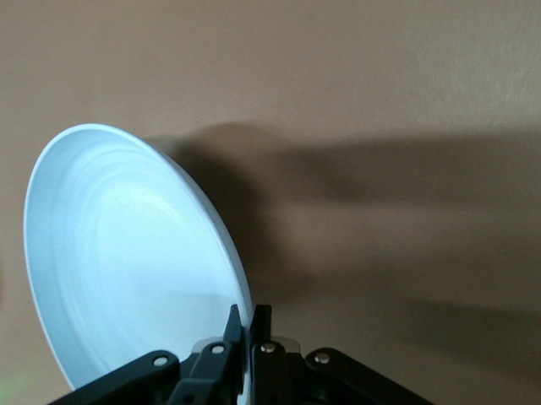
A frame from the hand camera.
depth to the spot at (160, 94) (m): 0.215
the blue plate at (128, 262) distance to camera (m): 0.213
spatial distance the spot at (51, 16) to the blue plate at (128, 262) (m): 0.213
